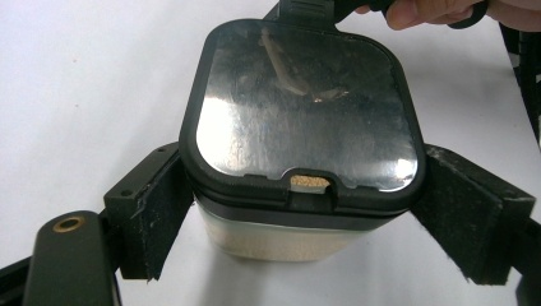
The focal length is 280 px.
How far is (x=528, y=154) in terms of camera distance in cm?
20.5

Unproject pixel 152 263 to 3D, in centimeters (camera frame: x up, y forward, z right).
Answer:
(-2.9, 7.3, -3.1)

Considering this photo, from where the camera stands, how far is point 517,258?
0.216ft

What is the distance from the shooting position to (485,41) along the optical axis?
26.8 centimetres

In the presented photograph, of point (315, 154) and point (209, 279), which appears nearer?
point (315, 154)

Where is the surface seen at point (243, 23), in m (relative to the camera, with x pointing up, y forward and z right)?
(0.045, 0.095, -0.009)

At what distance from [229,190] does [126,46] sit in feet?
0.649

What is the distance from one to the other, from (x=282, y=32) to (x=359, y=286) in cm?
13.1

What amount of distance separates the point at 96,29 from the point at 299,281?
236 millimetres

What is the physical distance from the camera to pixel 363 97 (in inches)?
3.36

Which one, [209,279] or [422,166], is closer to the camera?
[422,166]

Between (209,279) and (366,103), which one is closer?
(366,103)

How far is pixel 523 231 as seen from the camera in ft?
0.212

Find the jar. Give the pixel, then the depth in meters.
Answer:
(300,128), 0.077 meters

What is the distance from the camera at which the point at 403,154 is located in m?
0.077

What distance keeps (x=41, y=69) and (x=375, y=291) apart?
0.843ft

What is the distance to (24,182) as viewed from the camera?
0.498 ft

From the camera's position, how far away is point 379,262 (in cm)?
15.4
